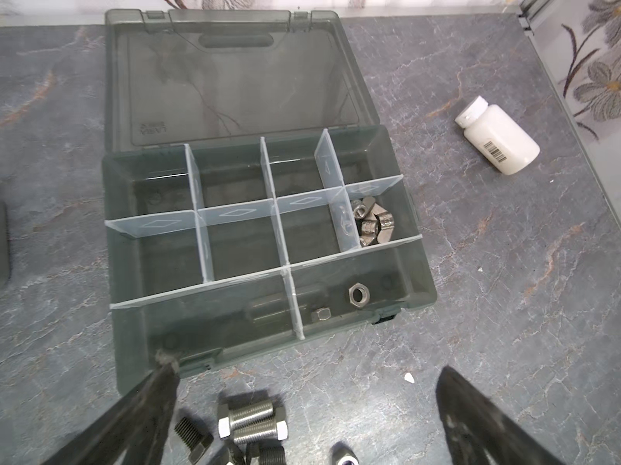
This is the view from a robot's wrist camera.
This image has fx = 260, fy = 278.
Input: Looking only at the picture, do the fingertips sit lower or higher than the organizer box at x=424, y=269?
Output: In the picture, the fingertips appear lower than the organizer box at x=424, y=269.
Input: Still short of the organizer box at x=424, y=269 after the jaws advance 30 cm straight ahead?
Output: No.
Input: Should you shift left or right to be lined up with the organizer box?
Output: Right, that's it.
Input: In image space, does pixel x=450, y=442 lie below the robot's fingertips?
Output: Yes.
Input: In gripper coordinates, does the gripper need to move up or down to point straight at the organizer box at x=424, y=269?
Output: Move down.
